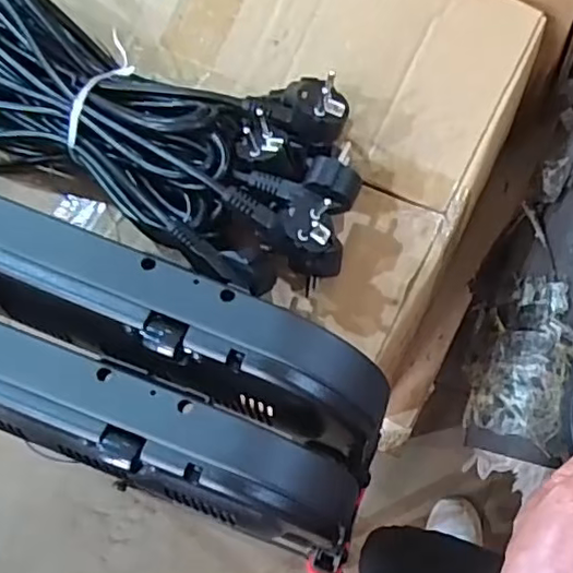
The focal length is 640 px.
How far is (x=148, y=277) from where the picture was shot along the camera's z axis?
1.251 ft

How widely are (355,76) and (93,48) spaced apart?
191mm

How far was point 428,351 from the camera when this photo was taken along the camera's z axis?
68.9cm

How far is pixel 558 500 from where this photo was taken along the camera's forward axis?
352 mm

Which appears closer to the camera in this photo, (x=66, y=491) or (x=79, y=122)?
(x=79, y=122)

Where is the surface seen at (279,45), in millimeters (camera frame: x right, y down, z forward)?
(0, -181, 522)

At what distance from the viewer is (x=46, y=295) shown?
39.9 cm

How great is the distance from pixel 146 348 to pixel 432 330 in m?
0.40

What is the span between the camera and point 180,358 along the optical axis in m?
0.38

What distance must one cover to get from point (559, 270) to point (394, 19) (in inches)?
9.16

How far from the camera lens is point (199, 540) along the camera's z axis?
4.566 ft

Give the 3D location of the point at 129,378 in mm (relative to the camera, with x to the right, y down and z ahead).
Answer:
(-85, 55, 375)

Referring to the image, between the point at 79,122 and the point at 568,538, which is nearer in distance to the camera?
the point at 568,538

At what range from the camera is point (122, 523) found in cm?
140.6

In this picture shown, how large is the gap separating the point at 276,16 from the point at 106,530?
120.7 centimetres

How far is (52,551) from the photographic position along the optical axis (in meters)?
1.39

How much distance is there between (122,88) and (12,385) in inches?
8.63

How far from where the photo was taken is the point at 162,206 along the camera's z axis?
17.97 inches

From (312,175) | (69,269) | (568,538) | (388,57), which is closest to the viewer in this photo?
(568,538)

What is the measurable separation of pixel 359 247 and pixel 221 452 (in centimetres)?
19.0

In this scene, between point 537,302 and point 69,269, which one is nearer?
point 69,269

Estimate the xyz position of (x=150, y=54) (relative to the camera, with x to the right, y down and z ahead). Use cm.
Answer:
(-10.0, -17.6, 54.2)

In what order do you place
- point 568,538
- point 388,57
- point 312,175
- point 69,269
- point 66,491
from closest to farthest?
point 568,538 → point 69,269 → point 312,175 → point 388,57 → point 66,491
